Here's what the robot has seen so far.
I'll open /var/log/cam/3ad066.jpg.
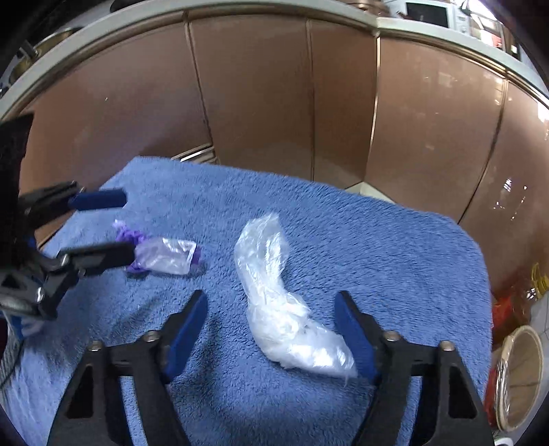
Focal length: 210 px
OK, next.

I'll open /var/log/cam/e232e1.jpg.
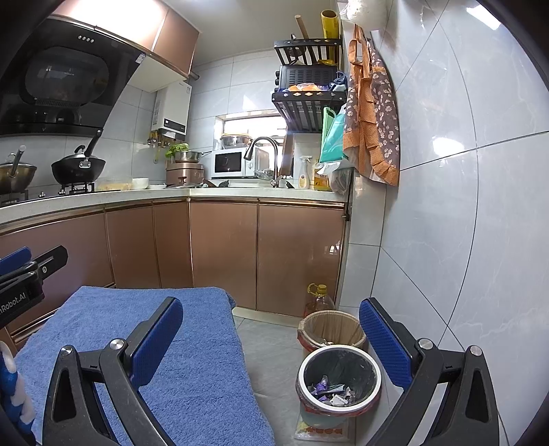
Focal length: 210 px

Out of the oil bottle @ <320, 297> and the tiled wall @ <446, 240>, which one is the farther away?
the oil bottle
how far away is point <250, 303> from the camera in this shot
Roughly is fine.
124cm
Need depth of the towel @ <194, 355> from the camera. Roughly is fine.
38cm
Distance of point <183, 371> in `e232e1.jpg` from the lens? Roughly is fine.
32cm
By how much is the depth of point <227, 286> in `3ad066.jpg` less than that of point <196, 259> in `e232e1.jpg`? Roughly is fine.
113cm
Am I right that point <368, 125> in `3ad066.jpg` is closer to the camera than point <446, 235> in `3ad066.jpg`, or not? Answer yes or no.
no
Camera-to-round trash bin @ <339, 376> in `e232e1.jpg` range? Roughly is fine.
60cm
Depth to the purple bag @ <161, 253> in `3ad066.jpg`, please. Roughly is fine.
15cm
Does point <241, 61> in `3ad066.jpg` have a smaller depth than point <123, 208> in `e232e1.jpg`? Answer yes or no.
yes
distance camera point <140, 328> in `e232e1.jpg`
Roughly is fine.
8cm
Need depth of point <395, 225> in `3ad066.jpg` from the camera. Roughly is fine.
17cm
